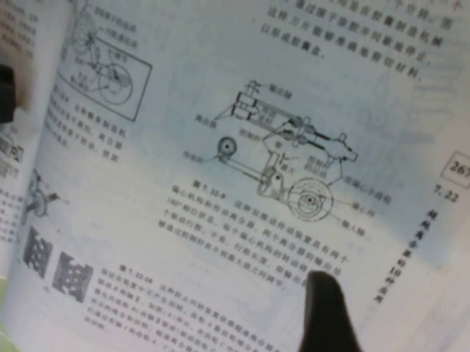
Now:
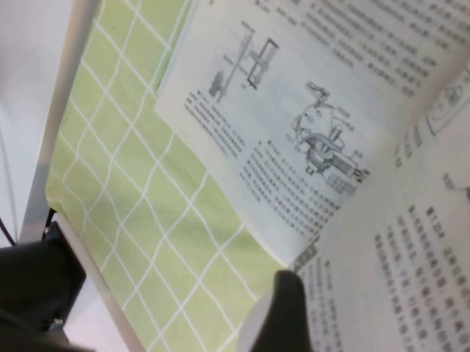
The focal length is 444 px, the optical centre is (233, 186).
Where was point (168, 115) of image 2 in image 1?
out of view
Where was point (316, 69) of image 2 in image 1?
out of view
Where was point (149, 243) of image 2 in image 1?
out of view
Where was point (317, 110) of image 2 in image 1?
out of view
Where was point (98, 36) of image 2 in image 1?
out of view
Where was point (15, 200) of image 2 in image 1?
out of view
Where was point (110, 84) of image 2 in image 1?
out of view
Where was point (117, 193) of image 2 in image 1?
out of view
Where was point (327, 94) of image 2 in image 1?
out of view
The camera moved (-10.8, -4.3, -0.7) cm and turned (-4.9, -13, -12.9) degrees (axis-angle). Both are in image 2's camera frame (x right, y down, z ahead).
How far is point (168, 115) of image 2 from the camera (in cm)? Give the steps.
Match in image 1: out of view, so can't triangulate
Estimated depth ≈ 35.7 cm
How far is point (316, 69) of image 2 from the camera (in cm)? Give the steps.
Match in image 1: out of view, so can't triangulate
Estimated depth ≈ 24.9 cm
